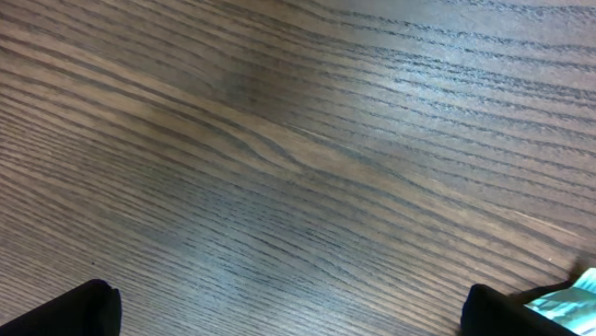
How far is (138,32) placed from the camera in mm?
153

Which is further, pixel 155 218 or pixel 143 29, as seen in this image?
pixel 155 218

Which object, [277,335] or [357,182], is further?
[277,335]

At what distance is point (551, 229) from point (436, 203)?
53 mm

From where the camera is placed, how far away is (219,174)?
16.8 centimetres

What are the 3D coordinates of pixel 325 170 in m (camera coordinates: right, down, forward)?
(0.012, 0.001, 0.163)

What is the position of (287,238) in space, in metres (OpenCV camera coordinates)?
(-0.006, 0.034, 0.173)

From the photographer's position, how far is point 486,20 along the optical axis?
14.3 cm

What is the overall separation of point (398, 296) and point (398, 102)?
95mm

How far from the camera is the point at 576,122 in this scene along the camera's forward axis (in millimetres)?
150

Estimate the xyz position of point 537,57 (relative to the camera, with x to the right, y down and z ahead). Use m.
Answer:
(0.095, -0.044, 0.145)

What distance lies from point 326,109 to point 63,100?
0.124 m

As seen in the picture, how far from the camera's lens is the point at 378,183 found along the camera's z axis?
0.163 metres

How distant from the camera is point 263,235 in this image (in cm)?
17.4

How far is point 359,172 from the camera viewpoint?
0.162 meters

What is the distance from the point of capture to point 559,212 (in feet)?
0.526

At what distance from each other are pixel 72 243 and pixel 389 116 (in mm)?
175

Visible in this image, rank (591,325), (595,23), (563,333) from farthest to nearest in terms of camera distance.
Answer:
1. (591,325)
2. (595,23)
3. (563,333)

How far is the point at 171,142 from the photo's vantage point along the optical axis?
0.165 metres

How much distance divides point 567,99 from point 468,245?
2.90 inches

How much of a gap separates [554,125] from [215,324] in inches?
7.39

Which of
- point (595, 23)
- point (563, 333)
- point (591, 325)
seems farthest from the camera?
point (591, 325)
